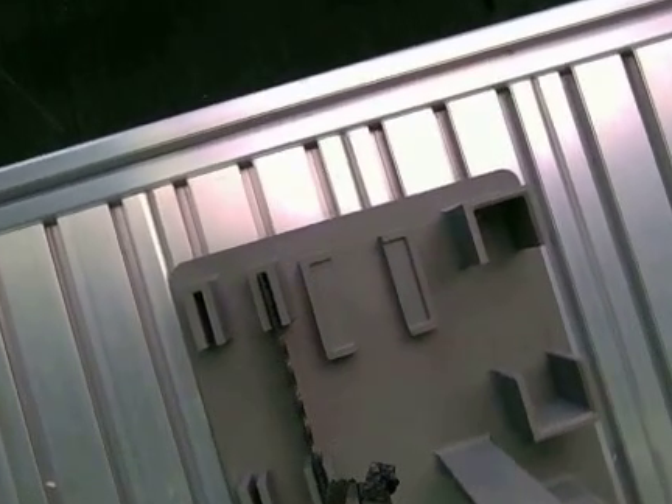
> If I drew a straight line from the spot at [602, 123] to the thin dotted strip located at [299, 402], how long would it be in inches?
Looks like 9.5 in.
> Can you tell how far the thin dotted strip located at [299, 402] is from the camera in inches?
Around 13.5 in.
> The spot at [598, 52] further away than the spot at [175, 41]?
nope
